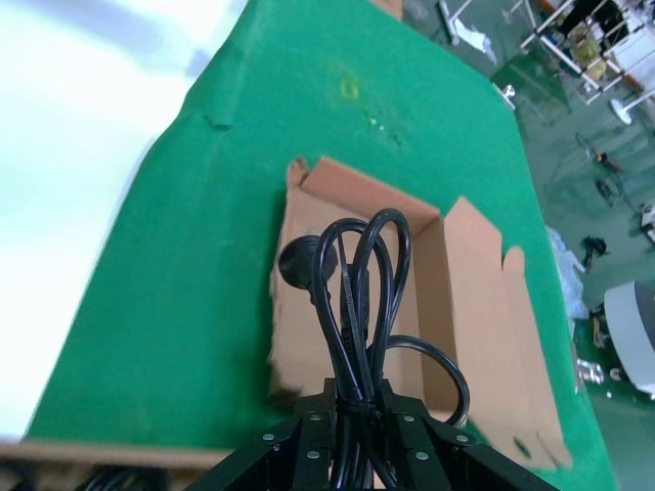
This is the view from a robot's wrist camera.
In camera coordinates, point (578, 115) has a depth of 3798 millimeters.
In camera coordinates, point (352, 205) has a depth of 489 millimeters.
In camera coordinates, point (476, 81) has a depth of 881 millimeters.
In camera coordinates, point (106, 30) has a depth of 435 millimeters.
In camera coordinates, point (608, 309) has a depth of 2028 millimeters.
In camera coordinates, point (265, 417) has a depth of 338 millimeters.
